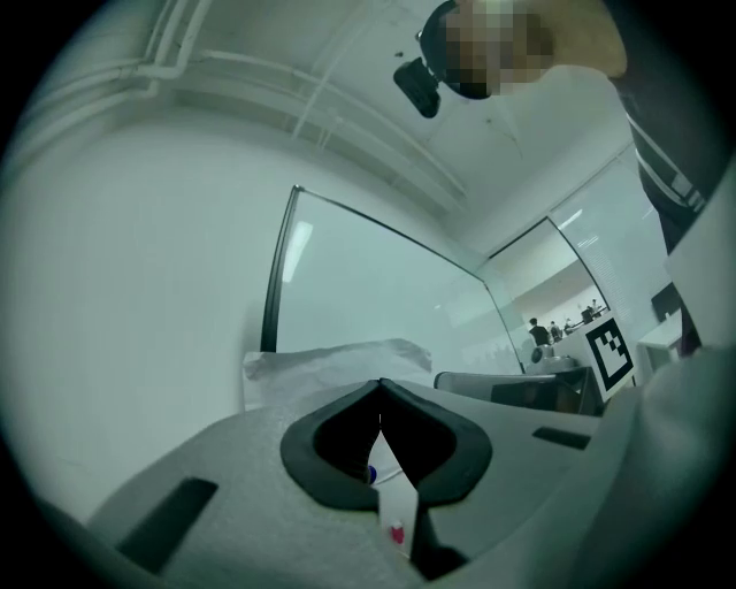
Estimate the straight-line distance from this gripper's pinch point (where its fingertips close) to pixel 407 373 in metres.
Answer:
0.202

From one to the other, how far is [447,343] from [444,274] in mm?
330

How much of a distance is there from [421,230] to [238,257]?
171.5 cm

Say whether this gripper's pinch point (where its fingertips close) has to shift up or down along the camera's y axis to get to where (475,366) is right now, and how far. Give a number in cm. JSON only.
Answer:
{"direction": "down", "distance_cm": 17.2}

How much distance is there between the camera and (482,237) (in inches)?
78.95

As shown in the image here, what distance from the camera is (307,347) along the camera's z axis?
0.233 m

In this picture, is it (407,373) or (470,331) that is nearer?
(407,373)

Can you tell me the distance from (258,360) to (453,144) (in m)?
2.920

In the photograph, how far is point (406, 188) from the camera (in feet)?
7.279

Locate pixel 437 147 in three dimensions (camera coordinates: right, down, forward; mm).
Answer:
(865, -1960, 1830)

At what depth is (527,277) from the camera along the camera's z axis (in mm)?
2201

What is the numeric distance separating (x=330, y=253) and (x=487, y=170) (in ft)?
9.805

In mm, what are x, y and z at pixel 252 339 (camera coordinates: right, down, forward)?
(-358, 136, 450)

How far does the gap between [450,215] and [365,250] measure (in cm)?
262.1

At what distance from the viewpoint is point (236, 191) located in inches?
26.13

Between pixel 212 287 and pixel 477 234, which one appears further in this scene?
pixel 477 234

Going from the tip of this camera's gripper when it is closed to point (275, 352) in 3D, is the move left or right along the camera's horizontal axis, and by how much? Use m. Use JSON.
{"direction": "left", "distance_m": 0.135}

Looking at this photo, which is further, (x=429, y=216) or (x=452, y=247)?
(x=429, y=216)

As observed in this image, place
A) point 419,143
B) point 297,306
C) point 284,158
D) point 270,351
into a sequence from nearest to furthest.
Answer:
point 270,351
point 297,306
point 284,158
point 419,143

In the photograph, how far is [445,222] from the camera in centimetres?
251.3

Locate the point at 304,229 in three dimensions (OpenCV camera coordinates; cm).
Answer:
(-14.7, -14.0, 34.6)

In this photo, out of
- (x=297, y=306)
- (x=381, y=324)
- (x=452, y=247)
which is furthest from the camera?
(x=452, y=247)

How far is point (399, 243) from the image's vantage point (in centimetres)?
57.4

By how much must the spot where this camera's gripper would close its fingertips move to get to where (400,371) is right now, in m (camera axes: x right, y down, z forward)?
(0.040, 0.077, 0.171)

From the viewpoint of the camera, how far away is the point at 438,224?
2467mm

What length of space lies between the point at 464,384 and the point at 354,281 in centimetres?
27.7

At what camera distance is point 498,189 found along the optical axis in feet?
6.087
